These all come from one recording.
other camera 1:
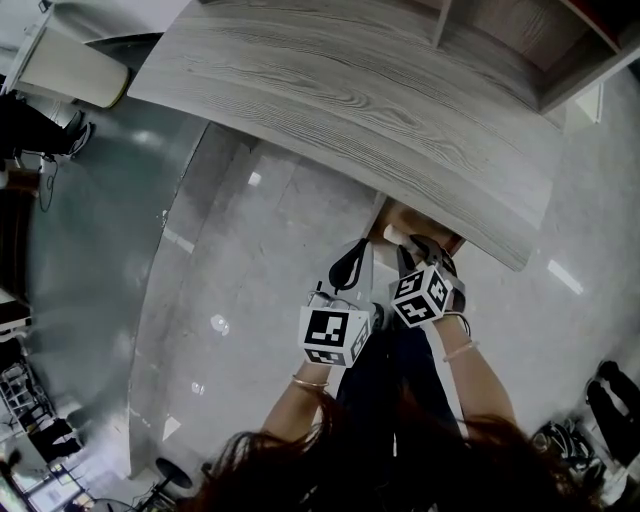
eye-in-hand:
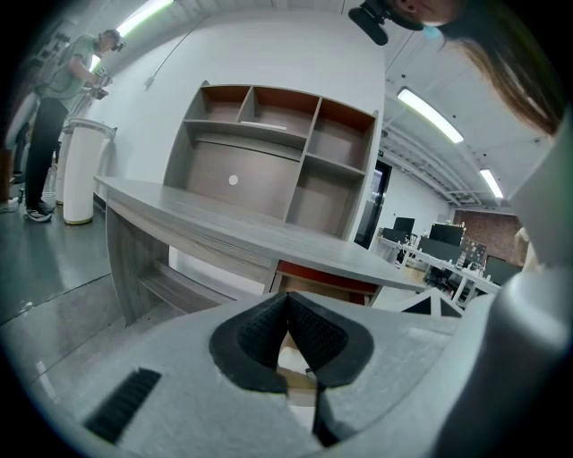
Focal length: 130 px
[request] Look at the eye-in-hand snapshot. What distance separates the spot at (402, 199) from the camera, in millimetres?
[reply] 3081 millimeters
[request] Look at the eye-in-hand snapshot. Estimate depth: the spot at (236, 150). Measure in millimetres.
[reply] 588 millimeters
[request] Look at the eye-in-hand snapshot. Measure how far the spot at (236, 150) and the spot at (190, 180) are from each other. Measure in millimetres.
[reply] 303 millimeters
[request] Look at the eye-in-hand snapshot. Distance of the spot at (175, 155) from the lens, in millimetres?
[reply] 506 millimeters
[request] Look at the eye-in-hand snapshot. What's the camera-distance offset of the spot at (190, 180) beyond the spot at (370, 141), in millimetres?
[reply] 156 millimeters
